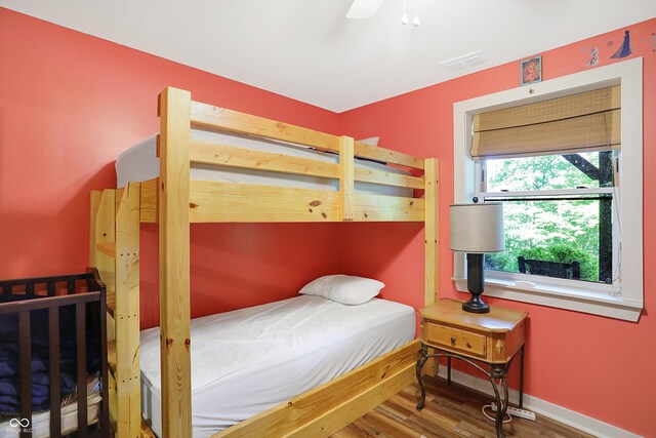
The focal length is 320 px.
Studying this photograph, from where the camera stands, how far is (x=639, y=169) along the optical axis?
1773 millimetres

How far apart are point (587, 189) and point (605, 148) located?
259mm

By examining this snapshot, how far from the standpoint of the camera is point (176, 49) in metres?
2.11

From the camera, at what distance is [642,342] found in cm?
178

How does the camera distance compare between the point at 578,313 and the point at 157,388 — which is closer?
the point at 157,388

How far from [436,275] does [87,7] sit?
2755 millimetres

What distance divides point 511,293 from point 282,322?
62.3 inches

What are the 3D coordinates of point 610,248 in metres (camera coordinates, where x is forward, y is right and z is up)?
(1.98, 1.72, -0.18)

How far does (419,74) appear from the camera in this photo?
96.3 inches

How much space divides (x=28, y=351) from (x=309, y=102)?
103 inches

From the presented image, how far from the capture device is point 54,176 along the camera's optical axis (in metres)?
1.82

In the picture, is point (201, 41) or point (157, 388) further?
point (201, 41)

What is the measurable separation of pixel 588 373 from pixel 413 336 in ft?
3.61

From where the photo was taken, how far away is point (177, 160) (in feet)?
4.03

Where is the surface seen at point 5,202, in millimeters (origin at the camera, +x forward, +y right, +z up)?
(1689, -1678, 85)

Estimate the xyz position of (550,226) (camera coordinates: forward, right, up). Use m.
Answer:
(2.22, 1.53, -0.05)

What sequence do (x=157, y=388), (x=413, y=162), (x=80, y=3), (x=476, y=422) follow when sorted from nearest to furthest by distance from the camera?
(x=157, y=388) < (x=80, y=3) < (x=476, y=422) < (x=413, y=162)

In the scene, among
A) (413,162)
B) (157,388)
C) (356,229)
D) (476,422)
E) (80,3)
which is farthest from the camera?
(356,229)

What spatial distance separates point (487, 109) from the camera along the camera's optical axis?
2.38m

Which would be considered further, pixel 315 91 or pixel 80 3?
pixel 315 91

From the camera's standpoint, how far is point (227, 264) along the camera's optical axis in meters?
2.51

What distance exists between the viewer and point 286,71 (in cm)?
242

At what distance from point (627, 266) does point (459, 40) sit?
161cm
